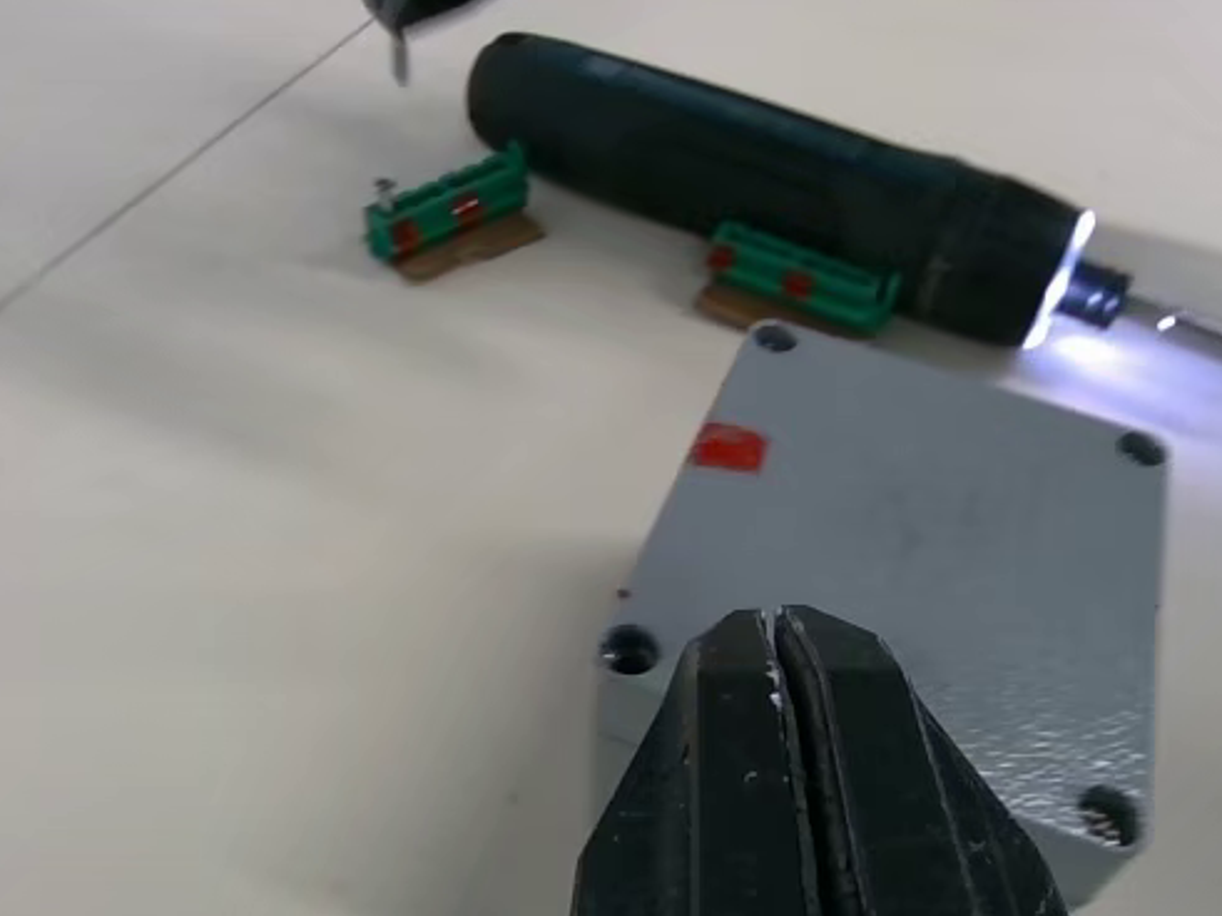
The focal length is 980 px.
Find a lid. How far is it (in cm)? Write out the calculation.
Position in the image: (939, 538)
Edge pixels: (642, 545), (1157, 671)
Apparent span = sqrt((1157 - 642)^2 + (671 - 545)^2) = 530 px
Physical span: about 7.0 cm
Distance from the camera = focal length * physical span / apparent span = 980 * 7.0 / 530 = 12.9 cm
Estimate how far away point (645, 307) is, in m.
0.264
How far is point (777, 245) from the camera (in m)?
0.252
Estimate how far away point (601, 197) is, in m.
0.269
